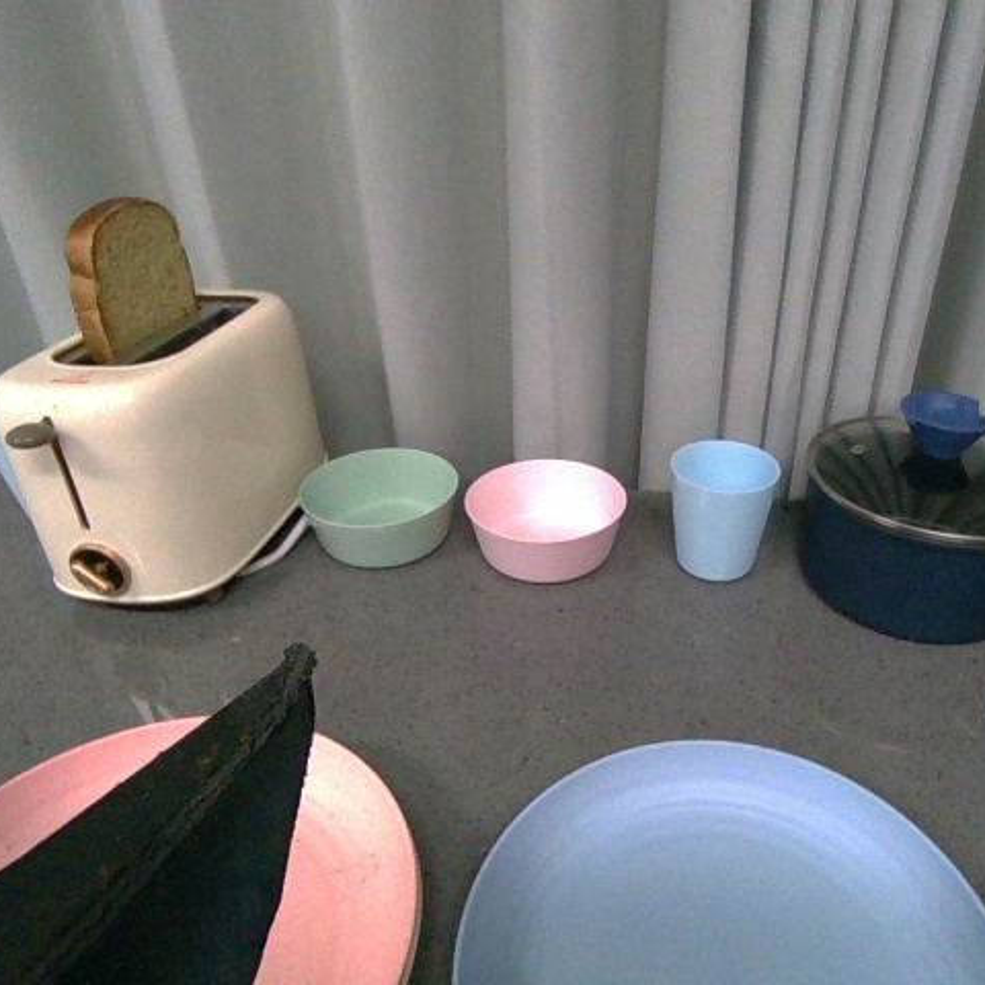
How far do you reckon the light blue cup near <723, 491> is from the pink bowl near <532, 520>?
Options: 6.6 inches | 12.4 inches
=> 6.6 inches
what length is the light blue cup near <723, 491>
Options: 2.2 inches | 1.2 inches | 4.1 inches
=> 4.1 inches
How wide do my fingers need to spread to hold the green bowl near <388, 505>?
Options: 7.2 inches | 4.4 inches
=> 4.4 inches
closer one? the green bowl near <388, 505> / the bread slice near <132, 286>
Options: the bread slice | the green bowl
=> the bread slice
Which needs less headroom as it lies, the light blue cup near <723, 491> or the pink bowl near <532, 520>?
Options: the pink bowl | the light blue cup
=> the pink bowl
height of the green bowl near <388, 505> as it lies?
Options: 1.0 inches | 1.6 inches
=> 1.6 inches
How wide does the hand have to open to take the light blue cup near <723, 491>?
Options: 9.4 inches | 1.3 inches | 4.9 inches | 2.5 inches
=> 2.5 inches
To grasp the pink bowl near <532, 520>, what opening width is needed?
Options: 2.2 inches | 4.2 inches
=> 4.2 inches
